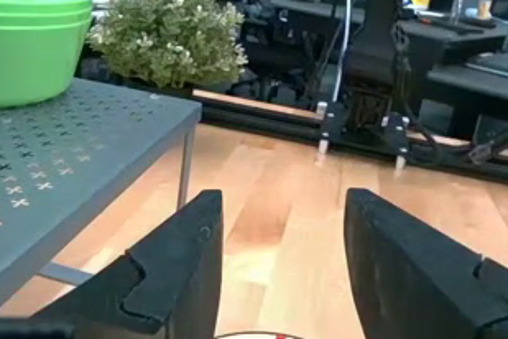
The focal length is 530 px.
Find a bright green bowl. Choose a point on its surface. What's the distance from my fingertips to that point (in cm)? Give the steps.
Where the fingertips would meet: pixel (276, 216), depth: about 11.0 cm
Bright green bowl: pixel (12, 69), depth: about 28.5 cm
Forward = object depth - fingertip depth = 28.5 - 11.0 = 17.5 cm
Right of the fingertips: about -12.5 cm
Down from the fingertips: about -4.8 cm
Total distance = sqrt(forward^2 + right^2 + down^2) = sqrt(17.5^2 + (-12.5)^2 + (-4.8)^2) = 22.0 cm
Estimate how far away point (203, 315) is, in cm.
8.2
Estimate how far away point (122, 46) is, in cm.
62.4
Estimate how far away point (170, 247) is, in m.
0.078
